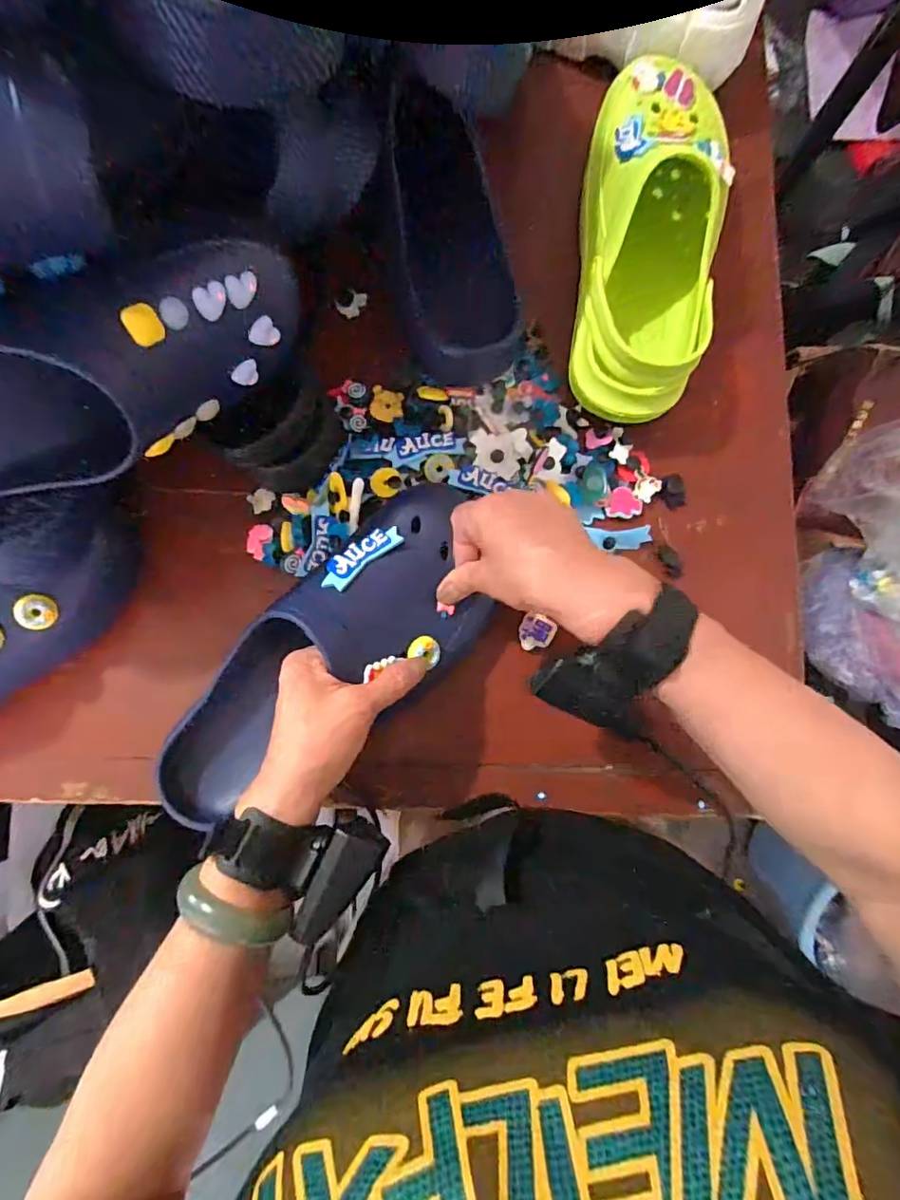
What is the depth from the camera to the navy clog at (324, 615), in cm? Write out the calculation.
Edges: (157, 776), (468, 495)
Physical span across the view ~ 28.5 cm
Span in pixels = sqrt((468 - 157)**2 + (776 - 495)**2) = 419 px
Focal length ~ 540 px
Depth = focal length * physical span / span in pixels = 540 * 28.5 / 419 = 36.7 cm
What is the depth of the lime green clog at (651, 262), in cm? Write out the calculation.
Edges: (675, 59), (626, 424)
Physical span across the view ~ 28.4 cm
Span in pixels = sqrt((675 - 626)**2 + (424 - 59)**2) = 368 px
Depth = focal length * physical span / span in pixels = 540 * 28.4 / 368 = 41.7 cm
